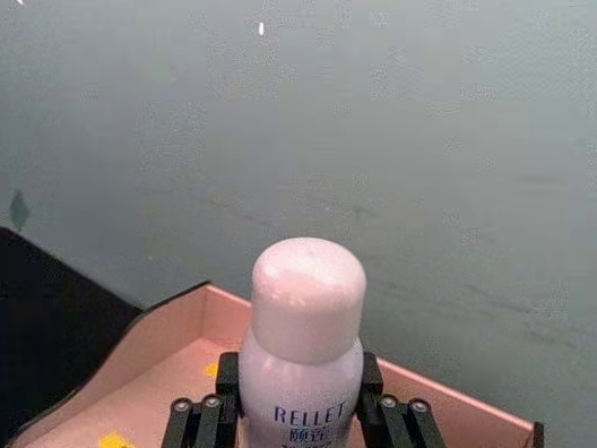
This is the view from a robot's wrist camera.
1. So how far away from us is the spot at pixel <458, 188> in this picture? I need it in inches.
13.7 in.
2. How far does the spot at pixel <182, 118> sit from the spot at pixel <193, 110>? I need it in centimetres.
2.0 cm.
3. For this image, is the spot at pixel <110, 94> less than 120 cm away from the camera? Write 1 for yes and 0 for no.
1
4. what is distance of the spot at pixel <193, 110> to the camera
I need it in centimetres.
47.7 cm.
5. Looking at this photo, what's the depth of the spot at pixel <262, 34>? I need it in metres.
0.412 m.
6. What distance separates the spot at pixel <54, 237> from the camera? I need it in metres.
0.691 m.
